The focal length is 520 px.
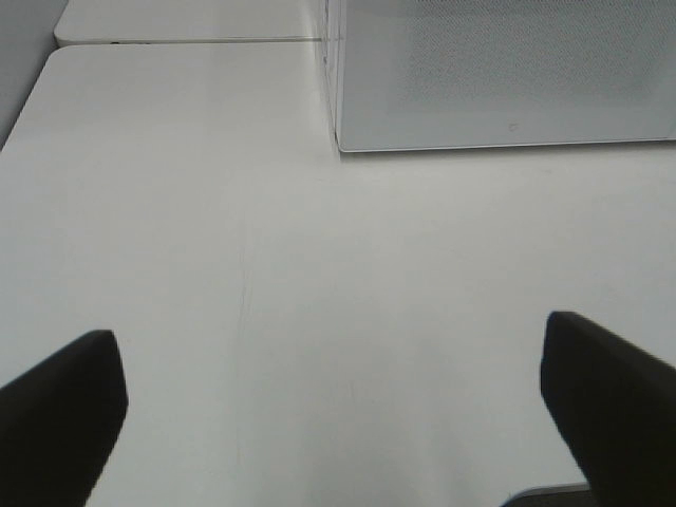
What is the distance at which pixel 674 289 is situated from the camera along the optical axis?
1.443 feet

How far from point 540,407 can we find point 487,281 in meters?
0.111

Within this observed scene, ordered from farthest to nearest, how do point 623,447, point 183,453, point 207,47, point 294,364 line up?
point 207,47 > point 294,364 > point 183,453 > point 623,447

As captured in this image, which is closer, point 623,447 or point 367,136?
point 623,447

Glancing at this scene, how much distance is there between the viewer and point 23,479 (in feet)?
0.276

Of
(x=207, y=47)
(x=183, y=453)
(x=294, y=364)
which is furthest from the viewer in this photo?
(x=207, y=47)

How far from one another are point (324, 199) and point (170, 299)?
173 mm

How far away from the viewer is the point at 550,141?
0.550 meters

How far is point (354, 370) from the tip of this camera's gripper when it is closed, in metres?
0.277

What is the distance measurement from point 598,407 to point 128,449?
0.330 meters

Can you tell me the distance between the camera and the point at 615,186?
524 mm

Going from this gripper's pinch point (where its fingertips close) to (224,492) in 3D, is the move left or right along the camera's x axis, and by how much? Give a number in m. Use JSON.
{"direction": "left", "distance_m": 0.070}

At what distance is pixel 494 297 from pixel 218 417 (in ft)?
0.777

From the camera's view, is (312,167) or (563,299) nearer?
(563,299)

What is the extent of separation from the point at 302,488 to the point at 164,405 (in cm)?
11.3

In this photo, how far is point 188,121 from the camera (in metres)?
0.590

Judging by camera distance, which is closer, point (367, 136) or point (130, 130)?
point (367, 136)

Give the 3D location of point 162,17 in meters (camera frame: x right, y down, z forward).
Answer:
(-0.249, -0.306, 0.754)

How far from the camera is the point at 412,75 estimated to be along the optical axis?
1.574ft

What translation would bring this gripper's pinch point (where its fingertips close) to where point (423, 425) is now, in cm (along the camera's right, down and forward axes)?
(6.0, 10.3, 24.1)

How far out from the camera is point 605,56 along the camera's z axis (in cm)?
48.4

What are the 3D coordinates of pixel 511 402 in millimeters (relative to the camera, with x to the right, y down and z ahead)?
(125, 123, 374)

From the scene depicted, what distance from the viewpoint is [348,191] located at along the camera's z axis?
51.7 cm

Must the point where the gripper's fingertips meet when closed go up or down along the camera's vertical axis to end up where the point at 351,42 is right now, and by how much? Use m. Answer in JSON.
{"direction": "up", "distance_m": 0.195}

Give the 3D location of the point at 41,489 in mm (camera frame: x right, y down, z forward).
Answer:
(-50, 44, 89)

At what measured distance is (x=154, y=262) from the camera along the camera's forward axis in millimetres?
454

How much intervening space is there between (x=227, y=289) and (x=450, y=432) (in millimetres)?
205
